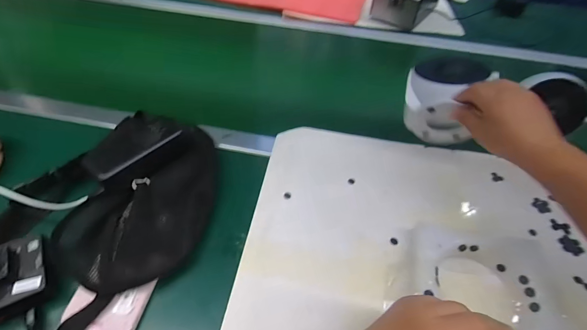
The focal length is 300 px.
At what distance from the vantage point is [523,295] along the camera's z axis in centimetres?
34.7

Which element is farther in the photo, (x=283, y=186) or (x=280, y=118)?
(x=280, y=118)

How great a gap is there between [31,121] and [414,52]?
77.2 cm

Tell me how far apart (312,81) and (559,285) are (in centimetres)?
72.2

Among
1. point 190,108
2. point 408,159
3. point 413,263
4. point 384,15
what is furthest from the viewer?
point 190,108

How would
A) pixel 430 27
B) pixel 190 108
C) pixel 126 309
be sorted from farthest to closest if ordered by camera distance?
pixel 190 108 → pixel 430 27 → pixel 126 309

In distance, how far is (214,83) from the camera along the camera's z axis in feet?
3.528

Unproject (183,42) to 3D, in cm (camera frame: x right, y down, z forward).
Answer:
(-37.5, -41.9, 104.3)

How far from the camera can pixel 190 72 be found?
3.522ft

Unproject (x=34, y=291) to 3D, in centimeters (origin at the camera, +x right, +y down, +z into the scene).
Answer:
(-27.4, 13.4, 32.3)

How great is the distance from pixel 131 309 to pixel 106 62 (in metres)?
0.977

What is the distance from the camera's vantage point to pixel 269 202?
0.439 m

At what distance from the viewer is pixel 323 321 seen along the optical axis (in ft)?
1.113

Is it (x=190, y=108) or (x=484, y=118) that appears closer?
(x=484, y=118)

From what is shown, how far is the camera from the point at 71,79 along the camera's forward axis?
102.1 centimetres

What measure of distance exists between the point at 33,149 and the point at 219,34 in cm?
63.8

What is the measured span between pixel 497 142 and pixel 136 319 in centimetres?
44.9

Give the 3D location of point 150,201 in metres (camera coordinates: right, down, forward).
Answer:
(-0.192, 0.048, 0.409)

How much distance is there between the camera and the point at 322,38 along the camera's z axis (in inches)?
34.00

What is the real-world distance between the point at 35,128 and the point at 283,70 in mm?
644

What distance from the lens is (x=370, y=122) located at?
75.2 cm

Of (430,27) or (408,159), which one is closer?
(408,159)

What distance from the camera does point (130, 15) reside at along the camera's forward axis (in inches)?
39.32
